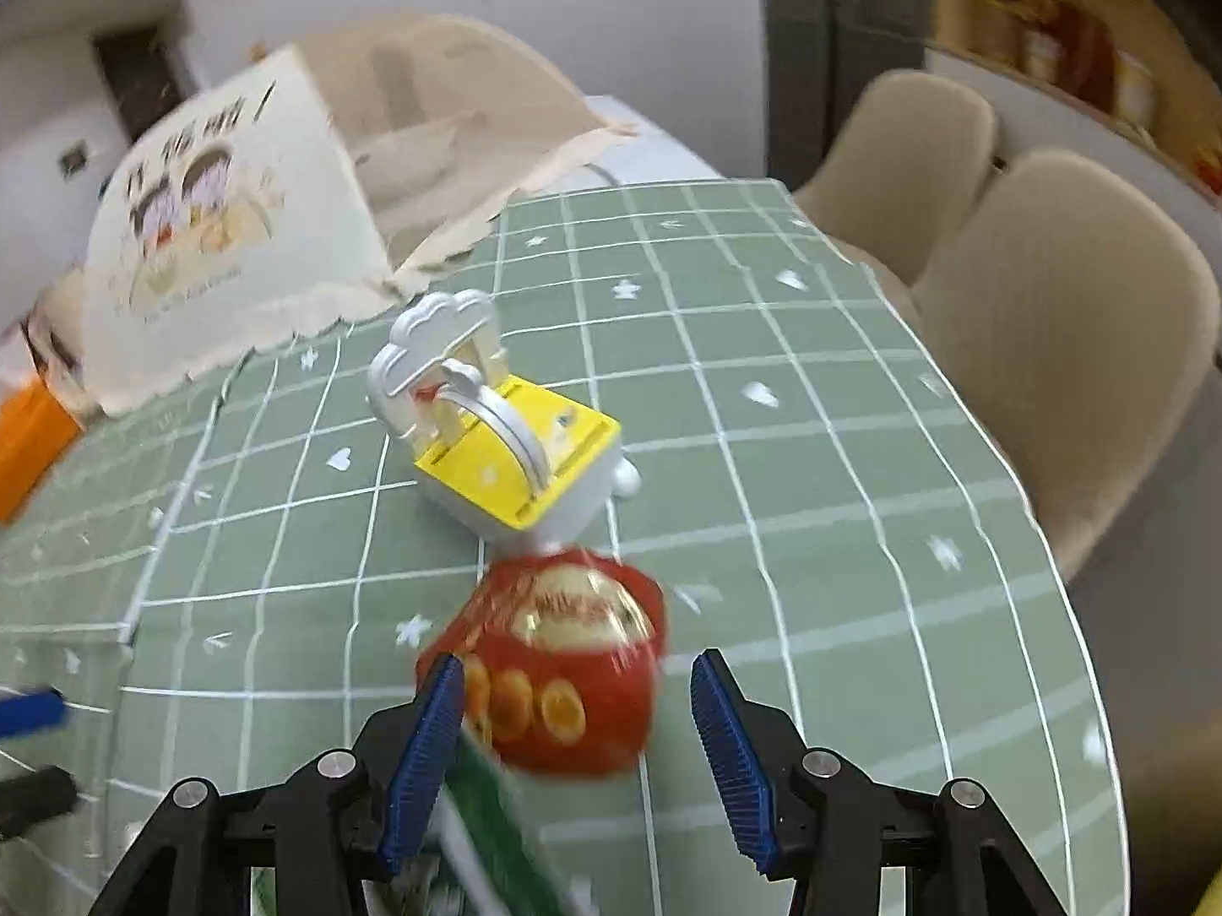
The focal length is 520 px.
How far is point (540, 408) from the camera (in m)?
0.188
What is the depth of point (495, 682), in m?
0.146
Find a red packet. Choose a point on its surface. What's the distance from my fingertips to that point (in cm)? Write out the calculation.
Where the fingertips would meet: pixel (581, 677), depth ≈ 12.9 cm
Red packet: pixel (559, 642), depth ≈ 14.4 cm
Forward = object depth − fingertip depth = 14.4 − 12.9 = 1.5 cm
Right of the fingertips ≈ -0.6 cm
Down from the fingertips ≈ -0.6 cm
Straight-line distance = √(forward² + right² + down²) = √(1.5² + (-0.6)² + (-0.6)²) = 1.7 cm
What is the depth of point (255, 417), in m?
0.267
